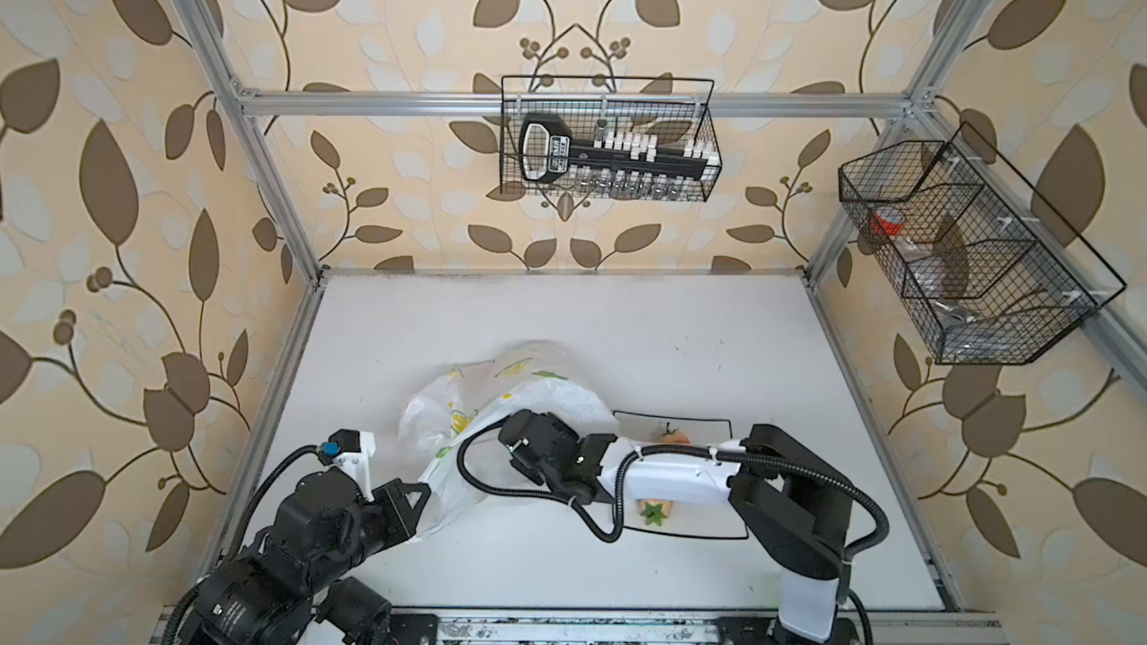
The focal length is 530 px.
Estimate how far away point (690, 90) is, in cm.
92.4
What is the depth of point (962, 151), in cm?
82.2
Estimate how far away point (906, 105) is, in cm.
92.6
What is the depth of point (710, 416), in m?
0.98
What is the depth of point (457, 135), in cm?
100.4
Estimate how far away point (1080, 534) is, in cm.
65.7
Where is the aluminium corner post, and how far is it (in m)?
(835, 241), 1.172 m
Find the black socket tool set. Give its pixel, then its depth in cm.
(548, 153), 86.3 cm
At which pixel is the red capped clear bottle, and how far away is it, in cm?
(890, 220), 89.5 cm
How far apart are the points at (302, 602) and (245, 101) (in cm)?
84.7
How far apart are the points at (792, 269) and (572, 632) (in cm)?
94.4
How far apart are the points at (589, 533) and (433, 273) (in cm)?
77.9
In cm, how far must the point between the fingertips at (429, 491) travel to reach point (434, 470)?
2.8
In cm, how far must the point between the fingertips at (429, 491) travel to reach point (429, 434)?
11.8
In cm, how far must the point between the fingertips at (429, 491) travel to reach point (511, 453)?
12.0
